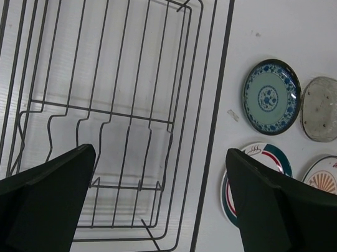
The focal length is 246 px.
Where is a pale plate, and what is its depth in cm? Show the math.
Pixel: (322, 108)
Opposite edges: (321, 142), (325, 77)
Size in pixels = sqrt((325 - 321)^2 + (142 - 77)^2) = 65 px
True size: about 15.1 cm
Depth = focal length * true size / size in pixels = 246 * 15.1 / 65 = 57.1 cm
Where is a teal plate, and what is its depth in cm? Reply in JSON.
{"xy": [271, 96], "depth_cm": 49.6}
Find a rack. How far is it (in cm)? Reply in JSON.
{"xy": [216, 96], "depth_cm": 33.4}
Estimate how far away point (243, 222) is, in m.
0.12
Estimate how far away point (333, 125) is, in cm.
57.7
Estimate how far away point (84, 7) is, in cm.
35.6
